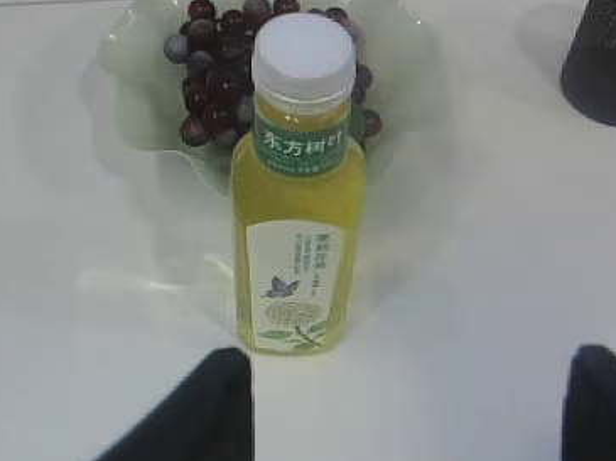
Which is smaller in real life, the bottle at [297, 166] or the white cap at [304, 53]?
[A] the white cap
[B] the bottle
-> [A]
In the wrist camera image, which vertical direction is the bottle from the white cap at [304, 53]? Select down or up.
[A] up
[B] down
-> [B]
